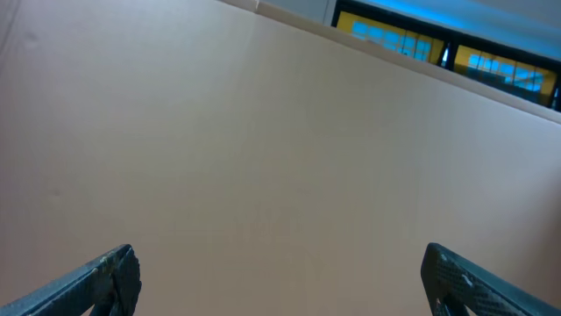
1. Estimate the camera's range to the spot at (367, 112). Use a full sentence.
In camera coordinates, the spot at (367, 112) has a depth of 0.673 meters.
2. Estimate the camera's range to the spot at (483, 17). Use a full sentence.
In camera coordinates, the spot at (483, 17) has a depth of 1.639 meters.
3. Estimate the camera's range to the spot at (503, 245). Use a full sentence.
In camera coordinates, the spot at (503, 245) has a depth of 0.726 meters.
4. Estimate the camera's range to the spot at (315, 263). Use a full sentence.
In camera coordinates, the spot at (315, 263) has a depth of 0.650 meters.
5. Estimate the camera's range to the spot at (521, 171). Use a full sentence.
In camera coordinates, the spot at (521, 171) has a depth of 0.738 meters.
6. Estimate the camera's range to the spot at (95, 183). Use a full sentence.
In camera coordinates, the spot at (95, 183) has a depth of 0.586 meters.
